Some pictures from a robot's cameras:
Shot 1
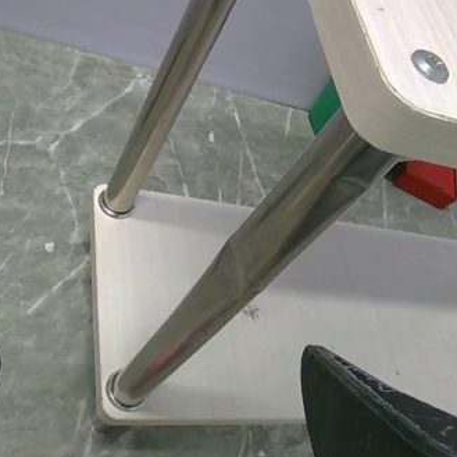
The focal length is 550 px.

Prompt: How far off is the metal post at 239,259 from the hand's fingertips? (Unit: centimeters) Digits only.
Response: 9.3

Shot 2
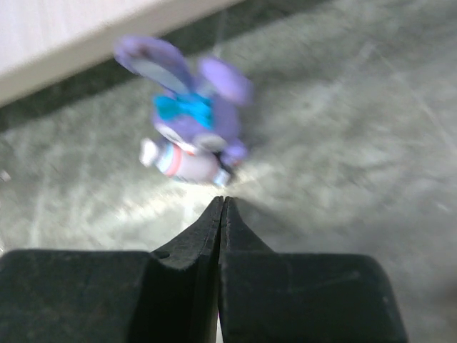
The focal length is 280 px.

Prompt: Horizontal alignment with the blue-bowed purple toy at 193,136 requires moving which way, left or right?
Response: left

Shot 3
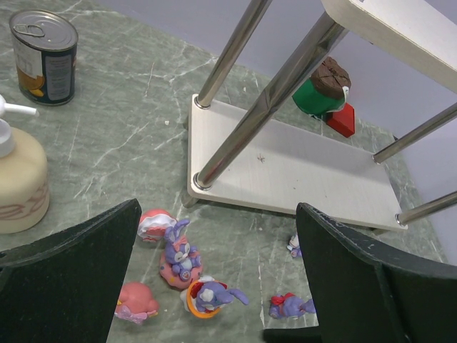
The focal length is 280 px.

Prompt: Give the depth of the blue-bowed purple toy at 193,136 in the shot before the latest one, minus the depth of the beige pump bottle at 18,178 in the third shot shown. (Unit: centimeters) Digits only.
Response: -13.8

